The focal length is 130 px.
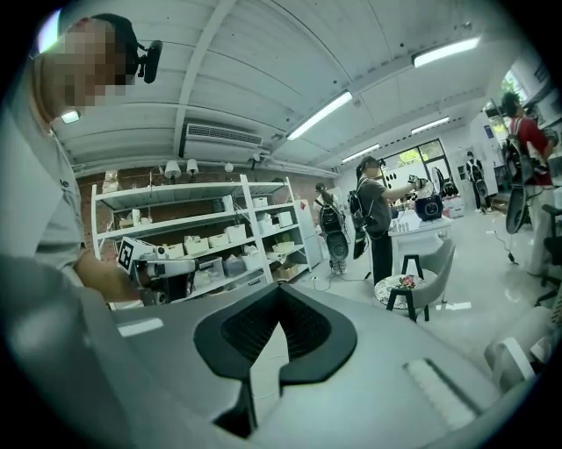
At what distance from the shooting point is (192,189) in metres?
1.56

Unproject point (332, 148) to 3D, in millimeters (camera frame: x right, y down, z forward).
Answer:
(1489, -2106, 3533)

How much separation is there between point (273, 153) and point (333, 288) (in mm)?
2885

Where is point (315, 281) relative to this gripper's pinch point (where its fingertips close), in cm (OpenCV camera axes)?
(58.1, 99.7, 201.0)

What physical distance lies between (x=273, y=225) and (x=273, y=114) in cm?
189.8

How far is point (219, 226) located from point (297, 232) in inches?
56.81

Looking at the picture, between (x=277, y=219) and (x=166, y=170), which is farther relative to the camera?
(x=277, y=219)

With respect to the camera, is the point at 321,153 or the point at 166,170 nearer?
the point at 166,170

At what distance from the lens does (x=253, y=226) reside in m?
1.93

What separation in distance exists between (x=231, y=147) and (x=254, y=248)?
67.50 inches

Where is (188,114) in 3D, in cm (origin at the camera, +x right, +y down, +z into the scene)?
(-130.6, -147.2, 133.4)

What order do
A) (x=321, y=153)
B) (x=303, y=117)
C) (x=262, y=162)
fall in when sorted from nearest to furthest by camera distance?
1. (x=303, y=117)
2. (x=262, y=162)
3. (x=321, y=153)

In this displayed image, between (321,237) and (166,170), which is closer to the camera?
(166,170)

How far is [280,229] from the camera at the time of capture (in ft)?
7.49

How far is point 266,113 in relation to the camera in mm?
1821

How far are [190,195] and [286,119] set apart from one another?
2.08 m

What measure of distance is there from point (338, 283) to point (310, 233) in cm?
120.9

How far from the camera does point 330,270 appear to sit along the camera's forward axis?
2341mm

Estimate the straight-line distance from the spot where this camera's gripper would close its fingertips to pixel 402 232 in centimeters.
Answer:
133.0

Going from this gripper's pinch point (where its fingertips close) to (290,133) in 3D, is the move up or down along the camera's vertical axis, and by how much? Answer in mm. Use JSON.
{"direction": "up", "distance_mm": 1481}

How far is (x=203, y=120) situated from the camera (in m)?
1.55

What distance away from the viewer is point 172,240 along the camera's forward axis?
165.0 cm

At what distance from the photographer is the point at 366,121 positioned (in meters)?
2.35

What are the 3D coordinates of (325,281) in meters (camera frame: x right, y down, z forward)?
(0.716, 1.018, 2.030)

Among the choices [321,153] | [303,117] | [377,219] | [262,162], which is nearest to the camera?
[377,219]

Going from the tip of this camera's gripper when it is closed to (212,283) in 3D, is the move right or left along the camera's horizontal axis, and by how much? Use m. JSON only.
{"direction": "left", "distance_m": 0.830}

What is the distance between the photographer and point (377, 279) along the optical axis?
4.213 ft
